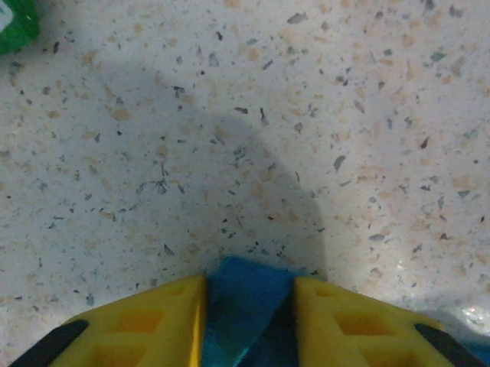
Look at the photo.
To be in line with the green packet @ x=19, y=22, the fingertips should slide 6 cm to the left.
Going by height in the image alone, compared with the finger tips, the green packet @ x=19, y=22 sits higher.
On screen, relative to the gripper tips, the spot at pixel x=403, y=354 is lower.
